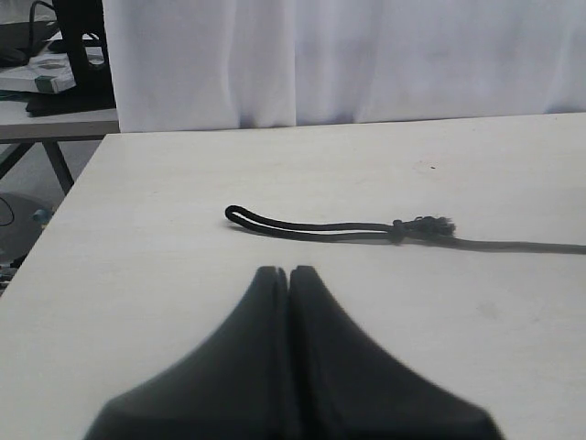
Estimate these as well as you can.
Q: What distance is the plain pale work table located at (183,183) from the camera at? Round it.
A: It's 0.55 metres away.
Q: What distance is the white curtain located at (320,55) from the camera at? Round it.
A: It's 0.64 metres away.
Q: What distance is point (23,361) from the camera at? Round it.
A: It's 0.33 metres away.
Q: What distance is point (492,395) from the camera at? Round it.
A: It's 0.30 metres away.
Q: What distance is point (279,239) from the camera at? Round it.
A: It's 0.45 metres away.
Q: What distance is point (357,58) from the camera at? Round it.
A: It's 0.64 metres away.
